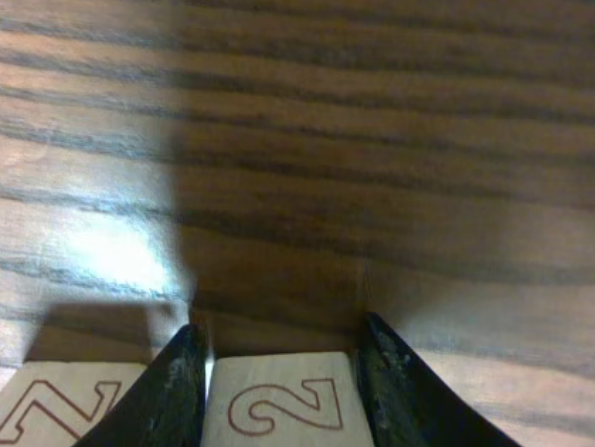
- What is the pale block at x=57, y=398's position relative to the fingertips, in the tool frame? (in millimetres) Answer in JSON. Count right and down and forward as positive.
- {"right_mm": -41, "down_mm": 2, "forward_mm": -8}
